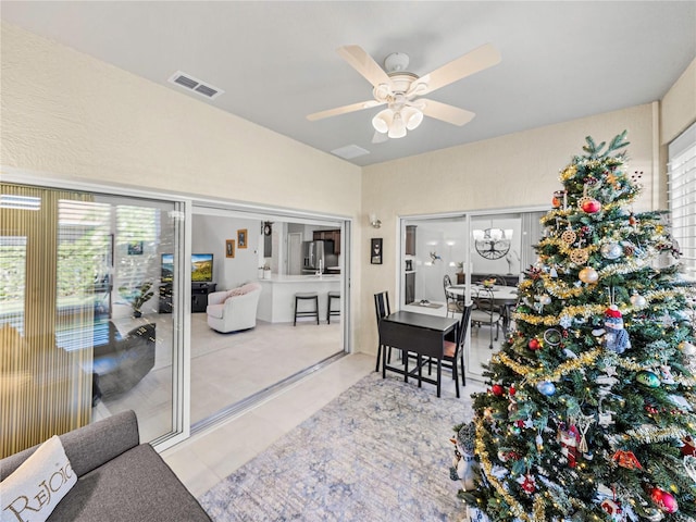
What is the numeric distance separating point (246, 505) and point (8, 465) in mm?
1149

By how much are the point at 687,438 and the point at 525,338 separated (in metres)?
0.58

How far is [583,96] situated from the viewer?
2.21m

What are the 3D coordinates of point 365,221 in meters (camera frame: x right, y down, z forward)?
(0.26, -0.58, 4.12)

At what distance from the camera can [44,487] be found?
1159 mm

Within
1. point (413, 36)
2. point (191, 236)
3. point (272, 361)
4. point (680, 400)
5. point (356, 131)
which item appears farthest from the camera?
point (272, 361)

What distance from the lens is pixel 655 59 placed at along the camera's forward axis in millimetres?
1776

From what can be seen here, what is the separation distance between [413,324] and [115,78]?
3.22 m

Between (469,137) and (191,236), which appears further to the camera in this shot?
(469,137)

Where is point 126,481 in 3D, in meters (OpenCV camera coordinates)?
(-1.05, 1.05, 1.35)

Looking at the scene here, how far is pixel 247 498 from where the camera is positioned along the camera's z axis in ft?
5.76

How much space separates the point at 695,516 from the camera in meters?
1.01

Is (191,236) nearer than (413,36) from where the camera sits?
No

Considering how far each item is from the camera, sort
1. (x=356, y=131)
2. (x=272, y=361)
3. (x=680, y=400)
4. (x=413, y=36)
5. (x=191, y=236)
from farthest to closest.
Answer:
1. (x=272, y=361)
2. (x=356, y=131)
3. (x=191, y=236)
4. (x=413, y=36)
5. (x=680, y=400)

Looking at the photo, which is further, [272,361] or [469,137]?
[272,361]

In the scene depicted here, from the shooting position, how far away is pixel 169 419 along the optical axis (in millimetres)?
2283

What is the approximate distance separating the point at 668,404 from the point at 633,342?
229 millimetres

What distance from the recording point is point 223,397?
2.88 m

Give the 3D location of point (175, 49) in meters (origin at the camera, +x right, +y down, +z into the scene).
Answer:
(-1.04, -1.27, 1.70)

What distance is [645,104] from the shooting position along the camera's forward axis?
2326 millimetres

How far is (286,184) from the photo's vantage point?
9.91 ft

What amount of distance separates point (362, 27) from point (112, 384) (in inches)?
111

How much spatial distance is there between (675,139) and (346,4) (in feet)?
8.46
